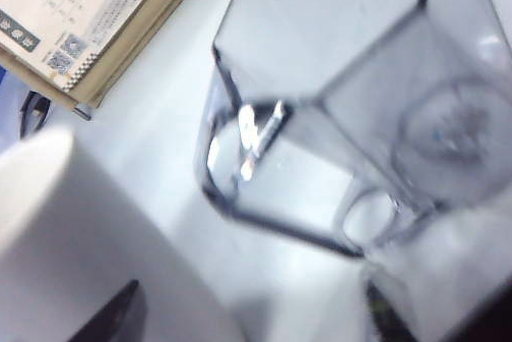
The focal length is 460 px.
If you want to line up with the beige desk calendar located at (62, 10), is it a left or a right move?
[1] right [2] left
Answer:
2
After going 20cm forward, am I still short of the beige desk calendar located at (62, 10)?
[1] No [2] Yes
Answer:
2
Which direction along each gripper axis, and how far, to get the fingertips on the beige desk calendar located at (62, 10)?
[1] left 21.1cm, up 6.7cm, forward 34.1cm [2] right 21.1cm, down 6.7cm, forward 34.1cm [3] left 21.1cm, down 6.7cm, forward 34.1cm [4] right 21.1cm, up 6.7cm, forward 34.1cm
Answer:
3
